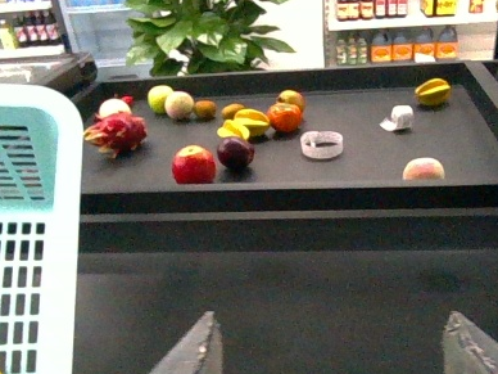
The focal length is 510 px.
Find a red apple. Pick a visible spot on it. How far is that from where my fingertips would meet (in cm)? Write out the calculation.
Where the fingertips would meet: pixel (320, 325), depth ≈ 10.0 cm
Red apple: pixel (193, 165), depth ≈ 108.4 cm
Forward = object depth - fingertip depth = 108.4 - 10.0 = 98.4 cm
Right of the fingertips ≈ -19.3 cm
Down from the fingertips ≈ -11.8 cm
Distance = sqrt(forward^2 + right^2 + down^2) = sqrt(98.4^2 + (-19.3)^2 + (-11.8)^2) = 101.0 cm
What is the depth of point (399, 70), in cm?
152.9
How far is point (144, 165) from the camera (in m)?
1.221
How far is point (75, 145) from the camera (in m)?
0.381
